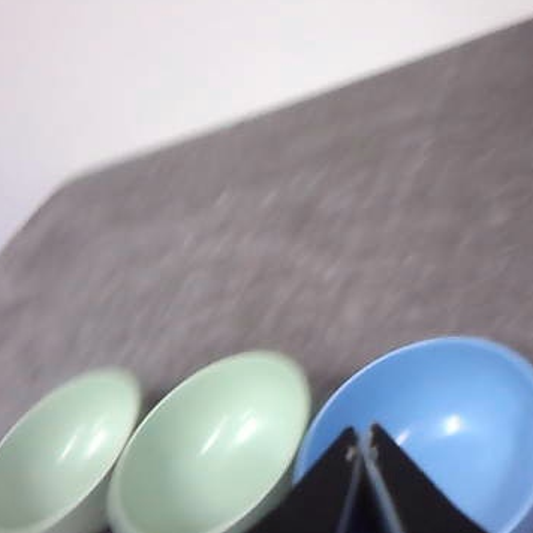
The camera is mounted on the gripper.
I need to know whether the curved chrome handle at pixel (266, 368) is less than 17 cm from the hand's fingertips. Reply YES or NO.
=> curved chrome handle not found
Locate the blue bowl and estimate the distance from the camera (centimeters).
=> (463, 419), 37.7 cm
